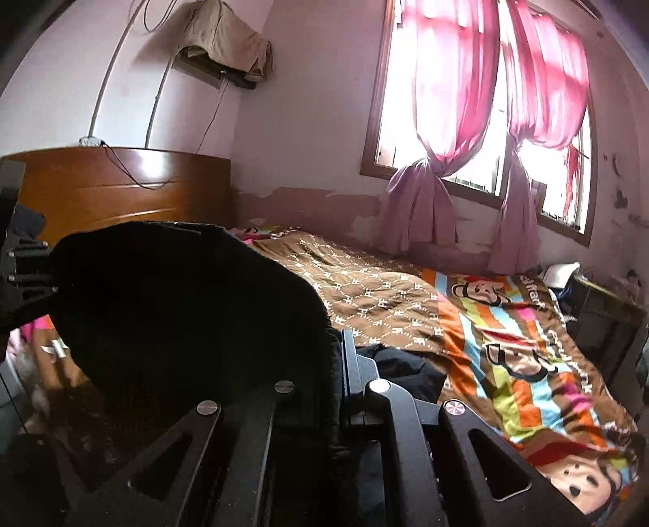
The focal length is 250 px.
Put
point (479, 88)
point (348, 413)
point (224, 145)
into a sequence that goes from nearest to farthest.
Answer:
point (348, 413) → point (479, 88) → point (224, 145)

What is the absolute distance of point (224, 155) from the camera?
59.26 inches

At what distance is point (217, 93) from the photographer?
1197mm

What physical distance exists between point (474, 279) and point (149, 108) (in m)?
1.94

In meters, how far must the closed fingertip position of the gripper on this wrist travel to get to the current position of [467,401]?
0.43

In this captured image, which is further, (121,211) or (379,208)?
(379,208)

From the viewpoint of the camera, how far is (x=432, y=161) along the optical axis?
1263mm

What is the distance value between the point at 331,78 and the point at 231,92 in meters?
0.69

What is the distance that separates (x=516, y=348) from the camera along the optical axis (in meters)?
0.63

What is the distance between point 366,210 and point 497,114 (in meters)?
1.11

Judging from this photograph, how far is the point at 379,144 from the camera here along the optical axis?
135.2 cm

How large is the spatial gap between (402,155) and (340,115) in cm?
45.7

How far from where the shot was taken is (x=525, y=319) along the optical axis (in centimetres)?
84.9

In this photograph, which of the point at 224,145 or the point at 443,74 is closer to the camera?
the point at 443,74

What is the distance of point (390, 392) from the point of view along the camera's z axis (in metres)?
0.07

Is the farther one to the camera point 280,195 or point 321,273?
point 280,195

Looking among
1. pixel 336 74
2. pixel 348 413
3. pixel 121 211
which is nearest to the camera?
pixel 348 413

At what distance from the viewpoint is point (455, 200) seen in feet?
4.24

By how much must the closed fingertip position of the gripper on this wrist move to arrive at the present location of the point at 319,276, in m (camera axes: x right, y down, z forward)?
(-0.020, -0.029, 0.729)

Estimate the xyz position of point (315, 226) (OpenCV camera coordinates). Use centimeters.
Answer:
(-6.1, -30.8, 157.8)

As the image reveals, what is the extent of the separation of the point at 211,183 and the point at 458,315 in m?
1.48

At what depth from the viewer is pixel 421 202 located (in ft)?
4.21

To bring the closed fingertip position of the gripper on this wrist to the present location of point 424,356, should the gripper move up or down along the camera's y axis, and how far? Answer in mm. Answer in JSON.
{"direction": "down", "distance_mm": 145}

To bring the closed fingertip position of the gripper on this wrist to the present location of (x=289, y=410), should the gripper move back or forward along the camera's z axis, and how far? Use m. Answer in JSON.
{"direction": "back", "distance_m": 0.061}

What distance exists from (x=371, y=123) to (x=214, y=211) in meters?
1.12

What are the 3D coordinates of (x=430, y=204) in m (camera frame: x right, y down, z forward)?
(0.592, -0.394, 1.282)

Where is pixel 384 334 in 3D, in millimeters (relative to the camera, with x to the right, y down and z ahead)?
(143, 145, 586)
